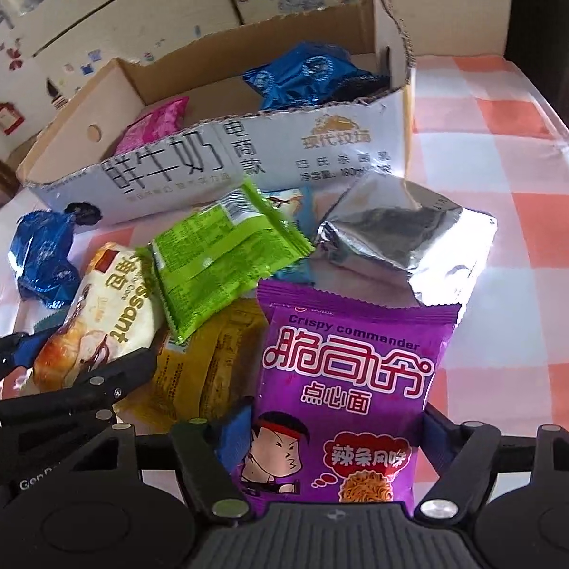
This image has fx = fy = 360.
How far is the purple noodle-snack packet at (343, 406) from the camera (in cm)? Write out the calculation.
True span ≈ 6.0 cm
Opposite edges: (256, 395), (421, 417)
Span in pixels = √((421 - 256)² + (417 - 395)²) = 166 px
Distance from the camera = focal length · true span / span in pixels = 360 · 6.0 / 166 = 13.0 cm
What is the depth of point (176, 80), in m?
0.286
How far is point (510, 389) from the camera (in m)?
0.158
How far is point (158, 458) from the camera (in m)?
0.081
